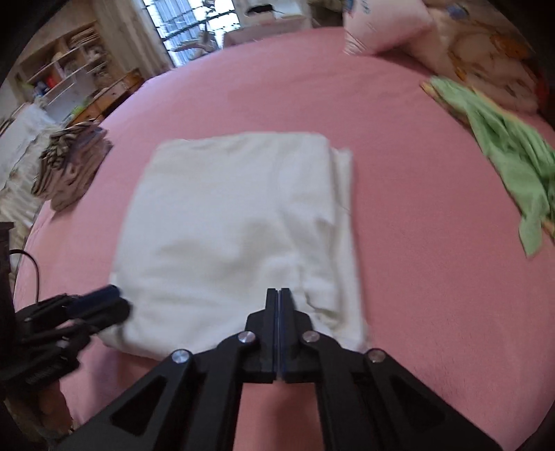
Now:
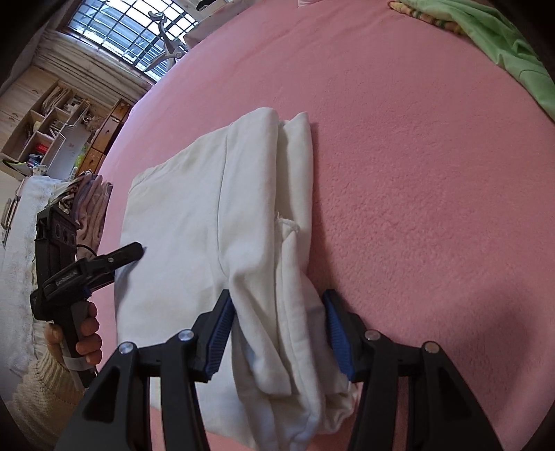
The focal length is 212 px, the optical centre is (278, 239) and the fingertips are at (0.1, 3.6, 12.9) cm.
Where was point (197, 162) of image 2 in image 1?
[242, 151]
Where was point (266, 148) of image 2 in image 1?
[328, 165]
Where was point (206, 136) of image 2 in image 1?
[254, 133]
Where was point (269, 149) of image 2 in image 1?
[329, 166]
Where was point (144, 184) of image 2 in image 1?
[176, 150]
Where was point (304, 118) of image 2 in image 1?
[351, 153]
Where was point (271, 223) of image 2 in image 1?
[333, 213]
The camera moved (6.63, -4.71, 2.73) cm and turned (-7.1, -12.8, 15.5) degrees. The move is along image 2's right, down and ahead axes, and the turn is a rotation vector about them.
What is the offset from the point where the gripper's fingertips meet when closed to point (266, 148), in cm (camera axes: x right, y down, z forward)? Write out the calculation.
Match in image 1: (328, 165)
Lens distortion: small
Without the rotation = (328, 165) rotated by (7.1, 12.8, -15.5) degrees = (357, 108)
Parallax in x = 357 - 266 = 91 px
Pixels from centre = 357 - 278 = 79 px
Depth = (focal length * move right - pixels from centre * move ahead) / parallax = (212 * 6.63 - 79 * 2.73) / 91 = (1405.56 - 215.67) / 91 = 1189.89 / 91 = 13.1 cm
Right of the camera: about -0.8 cm
Down from the camera: about -6.0 cm
From the fingertips = (right, down, depth) - fingertips = (-0.8, -6.0, 13.1) - (0.1, 3.6, 12.9) = (-0.9, -9.6, 0.2) cm
Between the fingers? no
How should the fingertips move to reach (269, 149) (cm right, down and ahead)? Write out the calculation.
Match in image 1: (329, 166)
Lens distortion: small
Without the rotation = (329, 166) rotated by (7.1, 12.8, -15.5) degrees = (358, 109)
Parallax in x = 358 - 269 = 89 px
Pixels from centre = 358 - 278 = 80 px
Depth = (focal length * move right - pixels from centre * move ahead) / parallax = (212 * 6.63 - 80 * 2.73) / 89 = (1405.56 - 218.4) / 89 = 1187.16 / 89 = 13.3 cm
Right of the camera: about -0.6 cm
Down from the camera: about -6.1 cm
From the fingertips = (right, down, depth) - fingertips = (-0.6, -6.1, 13.3) - (0.1, 3.6, 12.9) = (-0.7, -9.7, 0.4) cm
Between the fingers? no
